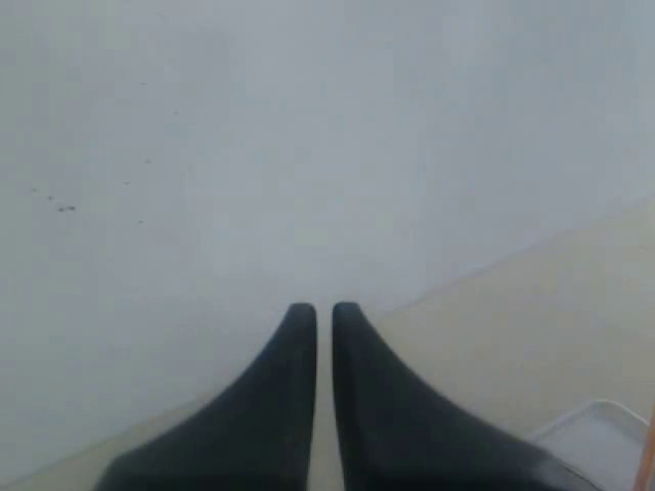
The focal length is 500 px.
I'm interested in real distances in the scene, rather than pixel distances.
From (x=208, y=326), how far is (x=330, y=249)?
7.69 inches

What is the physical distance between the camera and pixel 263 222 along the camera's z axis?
646 millimetres

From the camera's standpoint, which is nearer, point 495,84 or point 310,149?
point 310,149

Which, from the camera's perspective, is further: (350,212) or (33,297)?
(350,212)

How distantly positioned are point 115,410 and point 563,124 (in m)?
0.815

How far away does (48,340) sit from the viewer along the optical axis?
57.6 centimetres

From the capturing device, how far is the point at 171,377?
26.29 inches

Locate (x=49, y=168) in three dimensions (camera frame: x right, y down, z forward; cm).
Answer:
(-28.2, -5.6, 51.9)

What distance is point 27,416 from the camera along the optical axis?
0.595 meters

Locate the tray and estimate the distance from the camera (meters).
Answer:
(600, 434), 0.591 meters

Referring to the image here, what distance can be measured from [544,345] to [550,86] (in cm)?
40.5

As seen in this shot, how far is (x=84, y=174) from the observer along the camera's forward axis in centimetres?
53.5

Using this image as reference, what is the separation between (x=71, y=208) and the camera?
0.541 m

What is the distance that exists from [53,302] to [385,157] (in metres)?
0.447

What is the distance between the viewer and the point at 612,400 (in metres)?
0.633

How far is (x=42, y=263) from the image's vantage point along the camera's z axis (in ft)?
1.794

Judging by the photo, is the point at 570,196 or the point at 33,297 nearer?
the point at 33,297

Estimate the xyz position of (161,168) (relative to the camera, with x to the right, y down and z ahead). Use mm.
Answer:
(-184, -61, 566)
